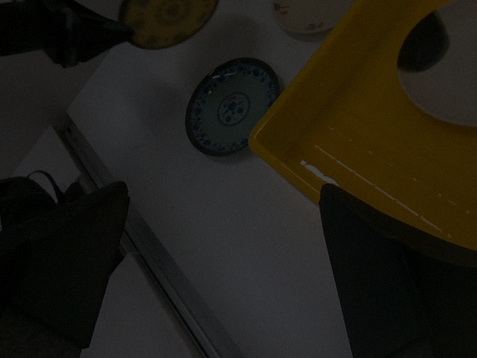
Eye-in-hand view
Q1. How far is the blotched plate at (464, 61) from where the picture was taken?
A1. ~344 millimeters

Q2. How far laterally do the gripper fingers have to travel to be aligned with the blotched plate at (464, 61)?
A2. 236 millimeters to the right

